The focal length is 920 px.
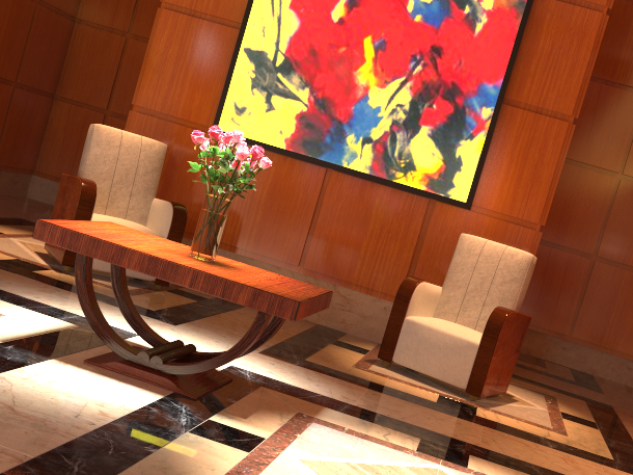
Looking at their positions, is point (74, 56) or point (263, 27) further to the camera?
point (74, 56)

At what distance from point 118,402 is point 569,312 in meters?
5.92

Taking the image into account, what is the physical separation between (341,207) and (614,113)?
3.24m

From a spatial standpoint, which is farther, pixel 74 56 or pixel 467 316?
pixel 74 56

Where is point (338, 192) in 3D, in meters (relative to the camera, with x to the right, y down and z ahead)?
(0.17, -0.33, 6.78)

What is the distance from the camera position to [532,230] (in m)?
6.49

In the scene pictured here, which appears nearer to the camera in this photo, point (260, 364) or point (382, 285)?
point (260, 364)

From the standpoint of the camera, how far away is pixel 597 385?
7.92 meters

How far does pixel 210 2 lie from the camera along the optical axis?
6.97 metres

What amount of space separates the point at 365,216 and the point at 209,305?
1319 mm

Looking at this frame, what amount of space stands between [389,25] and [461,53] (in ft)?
1.83

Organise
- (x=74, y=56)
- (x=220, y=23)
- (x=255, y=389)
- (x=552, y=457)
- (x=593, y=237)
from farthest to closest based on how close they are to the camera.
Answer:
(x=74, y=56)
(x=593, y=237)
(x=220, y=23)
(x=552, y=457)
(x=255, y=389)

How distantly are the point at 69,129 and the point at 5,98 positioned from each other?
90 centimetres

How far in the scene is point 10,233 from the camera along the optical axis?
22.9 ft

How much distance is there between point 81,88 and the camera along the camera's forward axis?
9.54m

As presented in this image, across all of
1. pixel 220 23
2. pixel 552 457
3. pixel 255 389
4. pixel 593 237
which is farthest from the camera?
pixel 593 237

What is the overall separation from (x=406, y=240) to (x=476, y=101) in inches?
44.0

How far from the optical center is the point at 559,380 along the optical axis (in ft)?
24.6

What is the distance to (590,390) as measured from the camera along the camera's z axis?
748 centimetres

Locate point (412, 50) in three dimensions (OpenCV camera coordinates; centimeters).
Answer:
(69, -134, 660)

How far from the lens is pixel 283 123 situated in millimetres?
6793

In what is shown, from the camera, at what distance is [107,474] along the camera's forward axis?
2.78 meters

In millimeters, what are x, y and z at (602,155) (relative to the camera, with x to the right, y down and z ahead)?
(2684, -772, 8491)
